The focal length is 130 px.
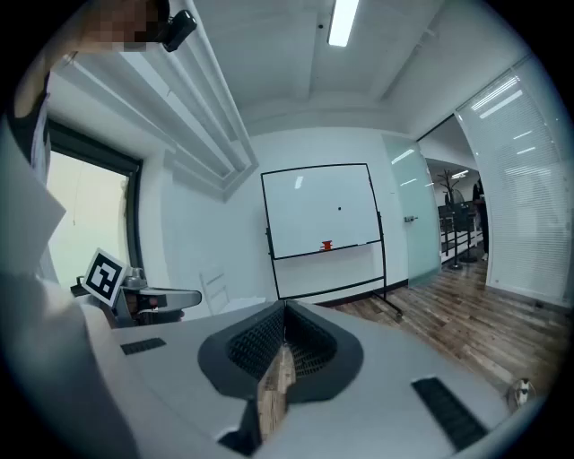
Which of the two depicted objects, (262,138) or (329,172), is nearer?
(329,172)

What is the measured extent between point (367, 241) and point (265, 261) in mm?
1194

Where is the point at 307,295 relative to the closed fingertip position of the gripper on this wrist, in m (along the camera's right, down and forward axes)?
(0.213, 0.624, 1.242)

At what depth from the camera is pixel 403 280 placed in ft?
5.290

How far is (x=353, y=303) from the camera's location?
62.69 inches

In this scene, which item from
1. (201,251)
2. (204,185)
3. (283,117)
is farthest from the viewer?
(283,117)

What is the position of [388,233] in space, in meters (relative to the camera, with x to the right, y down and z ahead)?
(1.406, 0.032, 1.638)

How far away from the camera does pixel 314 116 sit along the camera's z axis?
1.761 meters

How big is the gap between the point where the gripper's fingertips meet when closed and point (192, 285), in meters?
1.105

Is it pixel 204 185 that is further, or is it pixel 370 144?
pixel 370 144

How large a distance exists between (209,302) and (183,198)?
2.961 ft

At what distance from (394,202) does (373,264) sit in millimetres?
946

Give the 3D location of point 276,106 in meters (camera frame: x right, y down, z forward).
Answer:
(-0.185, -2.114, 1.812)

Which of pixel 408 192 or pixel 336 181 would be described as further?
pixel 408 192

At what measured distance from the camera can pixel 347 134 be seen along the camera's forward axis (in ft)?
5.551

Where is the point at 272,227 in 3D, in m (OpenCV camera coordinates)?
(-0.154, -0.039, 1.341)

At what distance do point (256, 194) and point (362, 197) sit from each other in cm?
126.7

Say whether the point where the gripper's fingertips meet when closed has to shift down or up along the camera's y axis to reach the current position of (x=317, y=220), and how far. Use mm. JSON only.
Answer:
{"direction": "up", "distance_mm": 156}

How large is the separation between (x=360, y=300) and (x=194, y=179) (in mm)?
2416

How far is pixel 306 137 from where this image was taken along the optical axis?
1697mm

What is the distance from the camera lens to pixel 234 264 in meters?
1.651

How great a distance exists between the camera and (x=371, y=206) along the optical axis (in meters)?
1.346

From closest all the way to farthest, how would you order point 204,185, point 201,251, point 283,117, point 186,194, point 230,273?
1. point 186,194
2. point 201,251
3. point 204,185
4. point 230,273
5. point 283,117

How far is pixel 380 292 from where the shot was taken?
161.2 cm

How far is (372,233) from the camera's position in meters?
1.339

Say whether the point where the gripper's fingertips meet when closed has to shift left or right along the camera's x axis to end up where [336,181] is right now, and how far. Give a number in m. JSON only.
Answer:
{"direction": "right", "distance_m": 0.529}

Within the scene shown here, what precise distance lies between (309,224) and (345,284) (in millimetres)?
973
